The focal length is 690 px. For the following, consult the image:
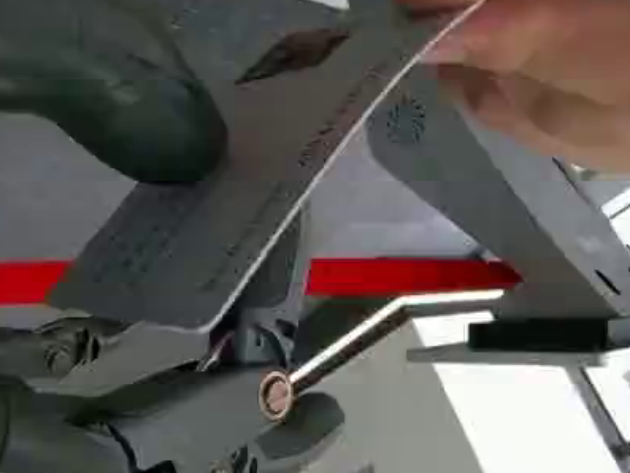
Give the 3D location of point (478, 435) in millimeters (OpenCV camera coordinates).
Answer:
(661, 822, 2934)

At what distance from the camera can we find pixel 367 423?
128.90 inches

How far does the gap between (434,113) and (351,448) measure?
2.445 metres

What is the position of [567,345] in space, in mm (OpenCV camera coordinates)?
(326, 143, 947)

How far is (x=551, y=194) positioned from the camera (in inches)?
46.87

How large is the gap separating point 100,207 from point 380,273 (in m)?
1.381

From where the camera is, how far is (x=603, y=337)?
0.930 m

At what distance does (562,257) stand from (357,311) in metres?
2.329

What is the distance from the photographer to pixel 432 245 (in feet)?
11.282

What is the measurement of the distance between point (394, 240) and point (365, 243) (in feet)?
0.577

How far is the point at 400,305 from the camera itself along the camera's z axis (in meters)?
3.180

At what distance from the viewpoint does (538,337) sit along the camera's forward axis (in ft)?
3.288

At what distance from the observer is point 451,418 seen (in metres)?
2.964

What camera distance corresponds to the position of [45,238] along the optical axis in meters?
2.128

